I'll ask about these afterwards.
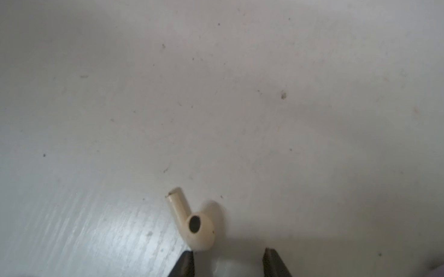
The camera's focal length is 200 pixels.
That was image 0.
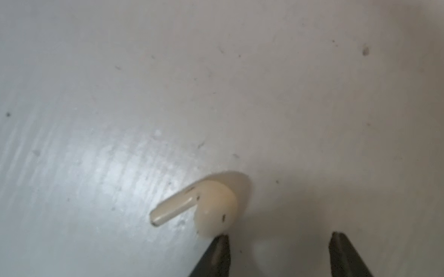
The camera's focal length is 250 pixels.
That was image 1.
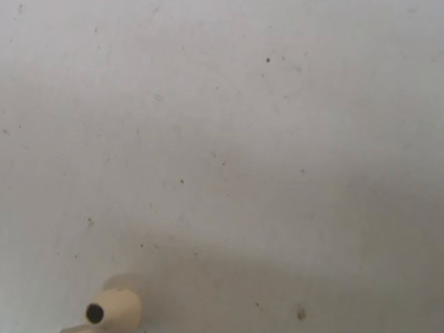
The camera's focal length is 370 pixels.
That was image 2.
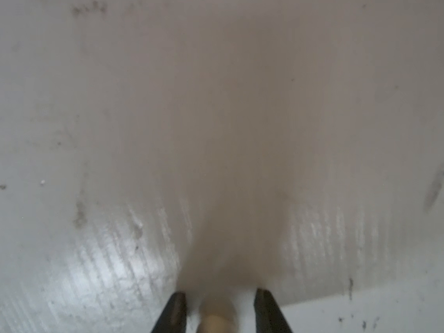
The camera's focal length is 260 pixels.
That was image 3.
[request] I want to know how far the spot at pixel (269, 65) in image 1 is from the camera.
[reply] ~3.7 inches.
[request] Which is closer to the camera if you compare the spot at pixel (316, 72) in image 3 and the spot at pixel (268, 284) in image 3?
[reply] The spot at pixel (316, 72) in image 3.
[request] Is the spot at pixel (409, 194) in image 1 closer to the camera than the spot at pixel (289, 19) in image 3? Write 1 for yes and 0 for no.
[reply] 0
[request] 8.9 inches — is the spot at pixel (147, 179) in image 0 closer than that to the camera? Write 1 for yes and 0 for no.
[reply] 1
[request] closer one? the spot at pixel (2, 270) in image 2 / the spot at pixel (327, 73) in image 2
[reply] The spot at pixel (2, 270) in image 2.
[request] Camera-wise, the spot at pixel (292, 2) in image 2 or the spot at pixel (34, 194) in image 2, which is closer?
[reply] The spot at pixel (34, 194) in image 2.
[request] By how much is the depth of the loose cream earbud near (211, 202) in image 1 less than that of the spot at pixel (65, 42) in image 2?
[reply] 1.0 inches.
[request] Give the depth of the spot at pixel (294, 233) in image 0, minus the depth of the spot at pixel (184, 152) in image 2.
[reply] -1.2 inches.
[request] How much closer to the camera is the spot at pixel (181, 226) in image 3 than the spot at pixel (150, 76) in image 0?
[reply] 1.0 inches.
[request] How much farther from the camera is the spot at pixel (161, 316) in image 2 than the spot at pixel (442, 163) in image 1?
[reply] 1.1 inches.
